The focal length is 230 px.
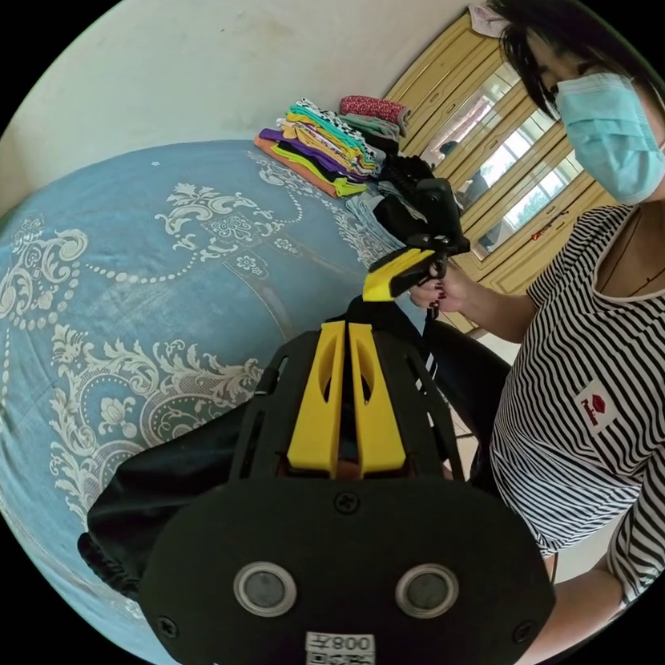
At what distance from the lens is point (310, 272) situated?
57.9 cm

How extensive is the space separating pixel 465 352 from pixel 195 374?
2.353ft

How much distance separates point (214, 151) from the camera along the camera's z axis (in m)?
0.679

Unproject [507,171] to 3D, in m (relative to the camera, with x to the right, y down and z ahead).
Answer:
(1.444, -1.360, 1.233)

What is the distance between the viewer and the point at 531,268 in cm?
155.2

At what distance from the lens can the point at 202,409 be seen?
30.5cm

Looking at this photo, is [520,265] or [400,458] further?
[520,265]

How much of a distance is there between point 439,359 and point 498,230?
1.792m

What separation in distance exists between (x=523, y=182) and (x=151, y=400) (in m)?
2.504

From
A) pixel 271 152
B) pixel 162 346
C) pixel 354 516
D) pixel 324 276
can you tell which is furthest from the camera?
pixel 271 152

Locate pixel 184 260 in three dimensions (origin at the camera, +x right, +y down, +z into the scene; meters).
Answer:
(-0.318, -0.152, 0.411)

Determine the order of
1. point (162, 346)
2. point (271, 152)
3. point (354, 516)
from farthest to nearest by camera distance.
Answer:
point (271, 152) > point (162, 346) > point (354, 516)

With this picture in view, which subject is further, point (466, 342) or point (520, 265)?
point (520, 265)

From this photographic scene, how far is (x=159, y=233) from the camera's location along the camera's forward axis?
0.402 metres

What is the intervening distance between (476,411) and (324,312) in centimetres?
54.7

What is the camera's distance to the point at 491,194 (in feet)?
4.647

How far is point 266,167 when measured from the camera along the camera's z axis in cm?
78.7

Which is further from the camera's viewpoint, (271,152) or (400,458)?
(271,152)

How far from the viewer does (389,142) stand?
1.099 meters

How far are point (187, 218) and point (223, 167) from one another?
369 millimetres

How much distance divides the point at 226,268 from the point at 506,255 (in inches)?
88.66

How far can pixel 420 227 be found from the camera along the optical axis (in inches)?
39.32

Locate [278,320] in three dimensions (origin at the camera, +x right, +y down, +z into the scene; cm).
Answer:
(-11.1, -2.4, 45.7)
